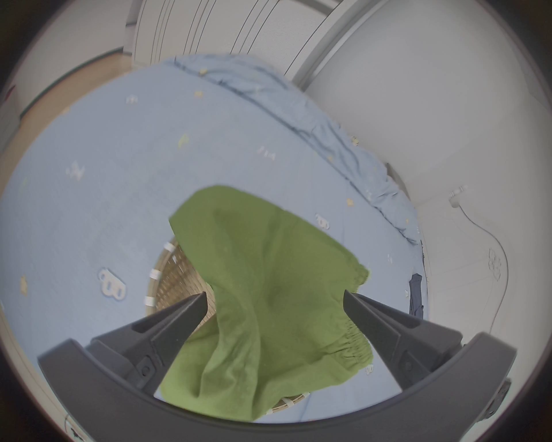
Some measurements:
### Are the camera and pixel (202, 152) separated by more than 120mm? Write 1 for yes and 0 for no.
1

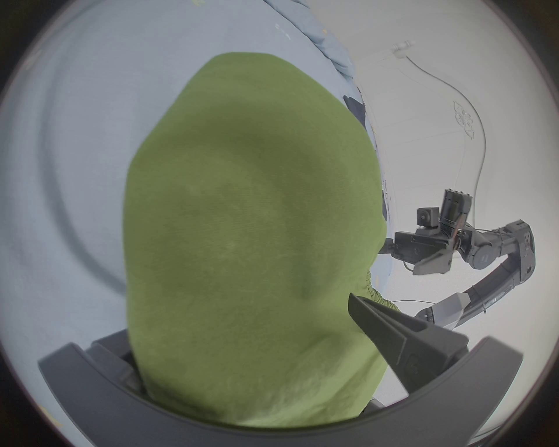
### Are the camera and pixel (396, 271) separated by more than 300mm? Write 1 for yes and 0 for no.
1

